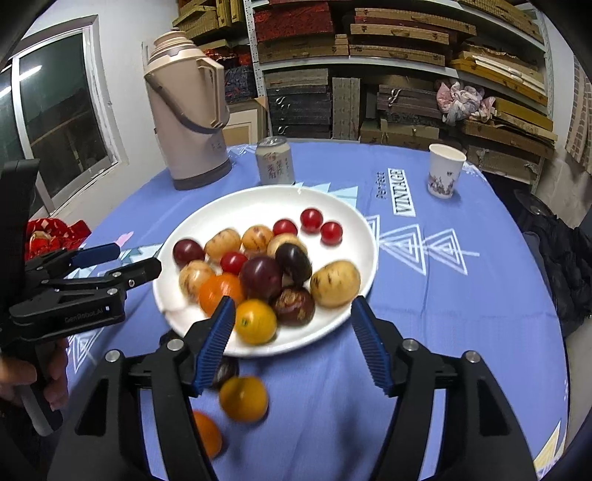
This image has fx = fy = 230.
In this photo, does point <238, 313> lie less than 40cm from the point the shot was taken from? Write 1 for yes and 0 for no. 1
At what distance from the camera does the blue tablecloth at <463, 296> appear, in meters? 0.196m
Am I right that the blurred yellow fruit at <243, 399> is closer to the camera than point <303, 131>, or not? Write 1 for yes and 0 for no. 1
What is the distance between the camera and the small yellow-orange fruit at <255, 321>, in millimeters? 163mm
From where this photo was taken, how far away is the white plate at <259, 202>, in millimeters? 341mm
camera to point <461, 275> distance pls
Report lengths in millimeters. 217mm
